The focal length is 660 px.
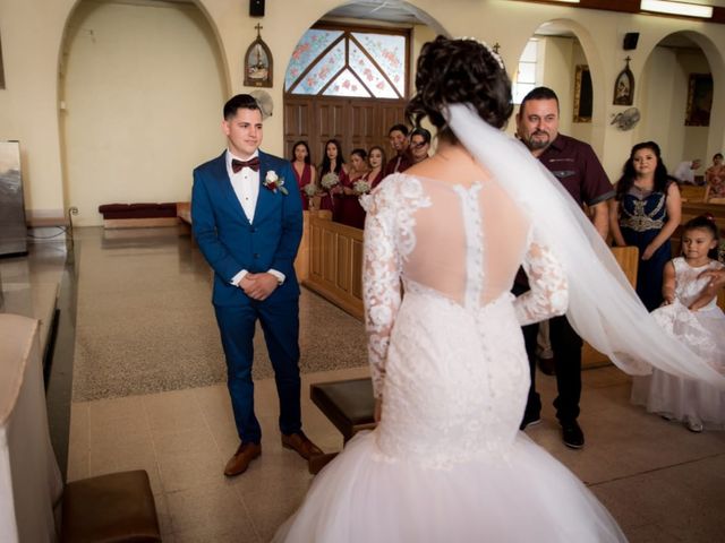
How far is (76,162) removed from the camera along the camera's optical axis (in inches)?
497

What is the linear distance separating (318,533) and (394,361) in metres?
0.48

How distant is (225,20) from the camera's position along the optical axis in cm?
927

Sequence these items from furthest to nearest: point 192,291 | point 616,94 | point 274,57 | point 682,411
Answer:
1. point 616,94
2. point 274,57
3. point 192,291
4. point 682,411

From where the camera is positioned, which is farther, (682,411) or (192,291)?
(192,291)

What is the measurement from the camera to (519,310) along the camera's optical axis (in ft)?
6.31

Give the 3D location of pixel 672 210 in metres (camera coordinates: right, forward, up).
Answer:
(2.16, 4.61, 0.42)

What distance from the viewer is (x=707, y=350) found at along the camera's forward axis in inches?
155

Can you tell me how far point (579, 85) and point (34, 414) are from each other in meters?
15.6

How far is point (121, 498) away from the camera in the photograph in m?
2.37

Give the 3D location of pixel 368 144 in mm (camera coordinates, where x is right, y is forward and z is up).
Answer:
(133, 14047, 2711)

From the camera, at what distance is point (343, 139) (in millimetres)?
13773

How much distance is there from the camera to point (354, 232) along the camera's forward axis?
637 centimetres

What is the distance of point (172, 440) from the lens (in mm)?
3609

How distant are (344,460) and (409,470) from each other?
0.68 feet

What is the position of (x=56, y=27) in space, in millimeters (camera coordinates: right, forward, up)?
(-4259, 9180, 3393)

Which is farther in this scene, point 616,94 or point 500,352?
point 616,94

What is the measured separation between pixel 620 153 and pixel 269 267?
10483mm

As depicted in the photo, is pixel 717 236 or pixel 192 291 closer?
pixel 717 236

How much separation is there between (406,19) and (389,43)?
625 millimetres

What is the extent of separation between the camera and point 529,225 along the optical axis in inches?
68.7

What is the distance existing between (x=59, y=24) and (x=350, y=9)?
542 centimetres

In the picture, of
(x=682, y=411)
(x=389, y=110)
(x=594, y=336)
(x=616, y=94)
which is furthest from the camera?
(x=389, y=110)
